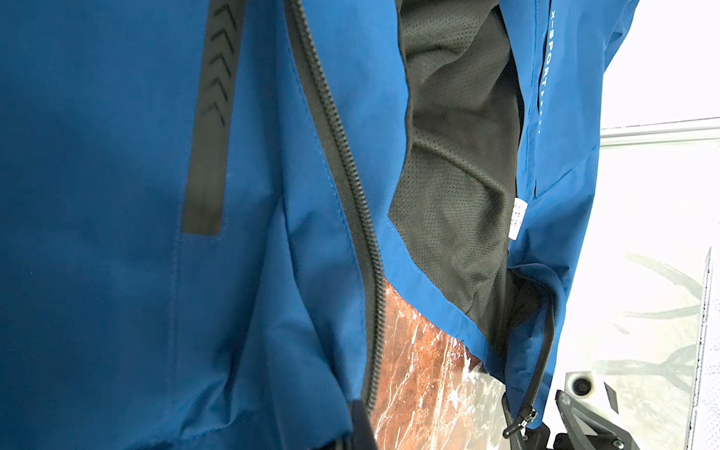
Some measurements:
Distance, the point at [713, 290] to the point at [103, 270]?
1) 1.331 m 2) 0.744 m
2)
what depth is the point at [116, 99] at
1) 0.080 m 2) 0.048 m 3) 0.029 m
1)
Of the point at [238, 230] and the point at [103, 270], which has the smaller depth?
1) the point at [238, 230] 2) the point at [103, 270]
2)
Please determine whether the point at [372, 297] is closer to the camera than the point at [587, 278].
1) No 2) Yes
2)
